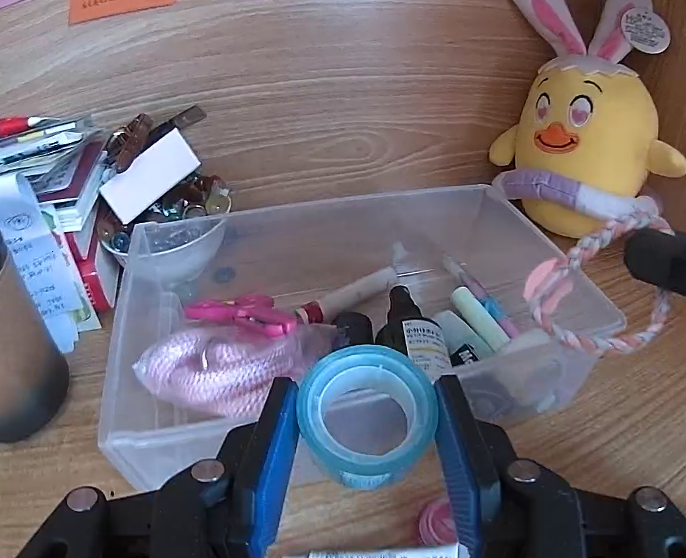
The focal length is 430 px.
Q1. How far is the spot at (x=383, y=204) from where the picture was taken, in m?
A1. 0.296 m

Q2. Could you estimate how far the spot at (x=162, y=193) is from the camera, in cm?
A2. 28.5 cm

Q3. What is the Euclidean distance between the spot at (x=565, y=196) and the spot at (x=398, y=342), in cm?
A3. 20.2 cm

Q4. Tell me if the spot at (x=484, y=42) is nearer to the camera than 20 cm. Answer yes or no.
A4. No

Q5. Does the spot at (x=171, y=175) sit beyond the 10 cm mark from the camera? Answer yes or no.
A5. Yes

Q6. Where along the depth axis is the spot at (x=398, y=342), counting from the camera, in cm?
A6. 22.9 cm

